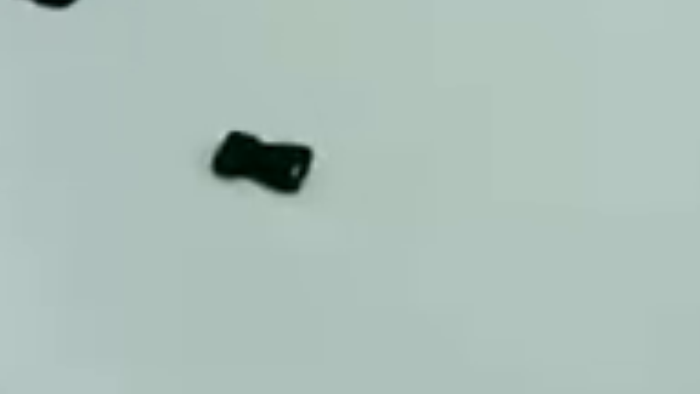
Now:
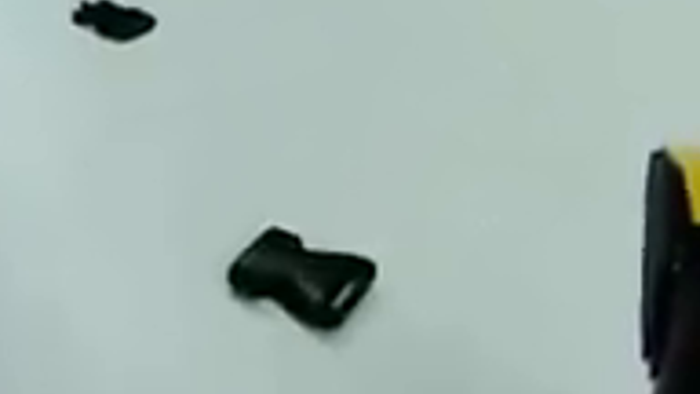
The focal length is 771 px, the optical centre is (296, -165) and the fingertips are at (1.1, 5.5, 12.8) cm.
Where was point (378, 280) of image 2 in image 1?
[318, 214]
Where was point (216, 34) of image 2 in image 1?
[134, 3]
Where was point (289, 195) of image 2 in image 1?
[230, 117]
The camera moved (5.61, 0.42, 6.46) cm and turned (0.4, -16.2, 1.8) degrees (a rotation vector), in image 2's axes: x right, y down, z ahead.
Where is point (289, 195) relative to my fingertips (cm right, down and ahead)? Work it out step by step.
In image 1: (230, 117)
Lens distortion: large, but it has little effect on this depth
Without the rotation = (230, 117) rotated by (-0.4, 16.2, -1.8) degrees = (460, 127)
Disparity in x = 460 - 289 = 171 px
Pixels from centre = 460 - 296 = 164 px
Depth = (focal length * move right - pixels from centre * move ahead) / disparity = (771 * 5.61 - 164 * 6.46) / 171 = (4325.31 - 1059.44) / 171 = 3265.87 / 171 = 19.1 cm
Right of the camera: about -0.2 cm
Down from the camera: about 9.7 cm
Offset = (right, down, depth) - fingertips = (-0.2, 9.7, 19.1) - (1.1, 5.5, 12.8) = (-1.3, 4.2, 6.3) cm
Is that point where the fingertips would close? no
